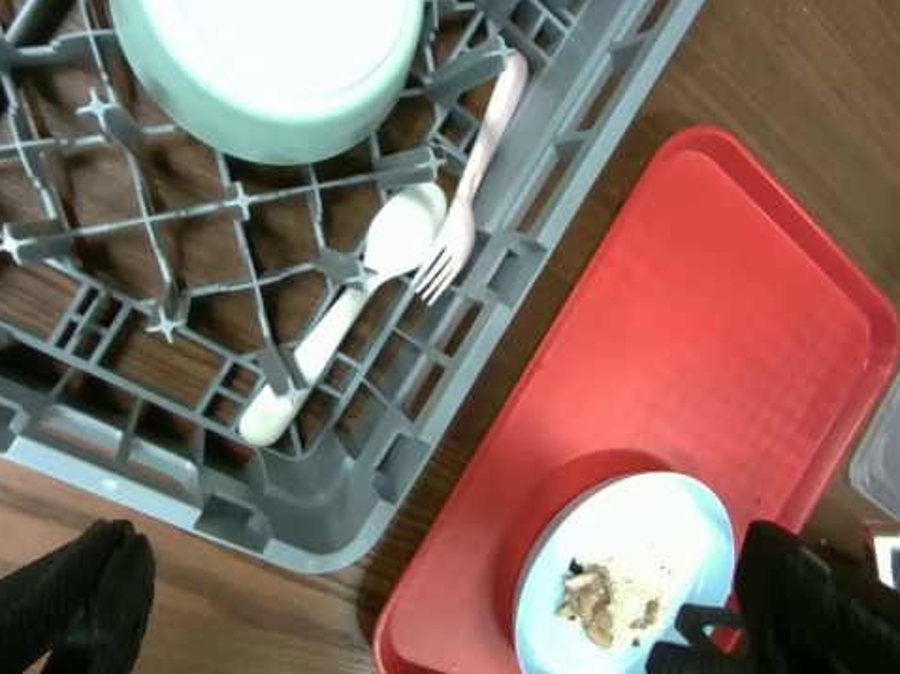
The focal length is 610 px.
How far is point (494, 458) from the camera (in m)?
0.385
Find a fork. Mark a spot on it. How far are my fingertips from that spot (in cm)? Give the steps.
Where the fingertips would meet: pixel (439, 552), depth: about 9.5 cm
Fork: pixel (473, 157), depth: about 30.7 cm
Forward = object depth - fingertip depth = 30.7 - 9.5 = 21.2 cm
Right of the fingertips: about 1.5 cm
Down from the fingertips: about -12.4 cm
Distance = sqrt(forward^2 + right^2 + down^2) = sqrt(21.2^2 + 1.5^2 + (-12.4)^2) = 24.6 cm
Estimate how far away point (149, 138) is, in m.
0.283
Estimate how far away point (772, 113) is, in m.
0.414
